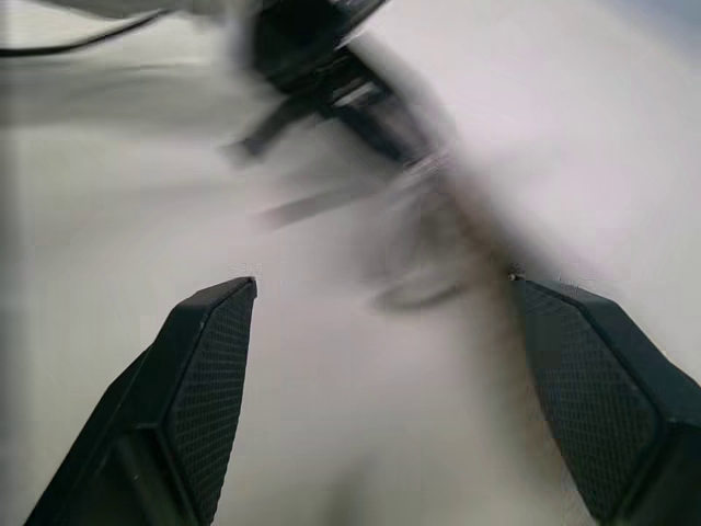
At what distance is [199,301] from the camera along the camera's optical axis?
0.079m

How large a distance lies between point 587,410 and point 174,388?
0.065 metres

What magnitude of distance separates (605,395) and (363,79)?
186 millimetres

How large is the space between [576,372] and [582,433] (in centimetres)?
1.0

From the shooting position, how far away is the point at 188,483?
64 millimetres

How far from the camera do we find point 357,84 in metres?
0.213

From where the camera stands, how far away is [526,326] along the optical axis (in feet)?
0.308

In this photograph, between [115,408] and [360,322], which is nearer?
[115,408]

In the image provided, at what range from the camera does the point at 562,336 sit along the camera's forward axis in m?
0.079

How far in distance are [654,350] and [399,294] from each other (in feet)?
0.496

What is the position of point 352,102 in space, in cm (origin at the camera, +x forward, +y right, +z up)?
(21.5, 0.4, 8.0)

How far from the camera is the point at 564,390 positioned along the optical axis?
0.077m

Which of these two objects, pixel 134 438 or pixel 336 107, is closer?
pixel 134 438

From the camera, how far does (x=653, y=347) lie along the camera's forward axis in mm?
66

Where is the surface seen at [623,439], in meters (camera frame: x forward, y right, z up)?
(0.063, 0.041, -0.026)

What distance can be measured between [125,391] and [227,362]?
0.022m

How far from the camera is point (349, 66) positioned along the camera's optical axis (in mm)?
211

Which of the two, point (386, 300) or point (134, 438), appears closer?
point (134, 438)

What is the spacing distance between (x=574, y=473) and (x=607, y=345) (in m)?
0.025

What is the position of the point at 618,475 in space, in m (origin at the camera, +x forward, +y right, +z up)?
(0.064, 0.041, -0.032)

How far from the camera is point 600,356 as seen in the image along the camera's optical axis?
68mm
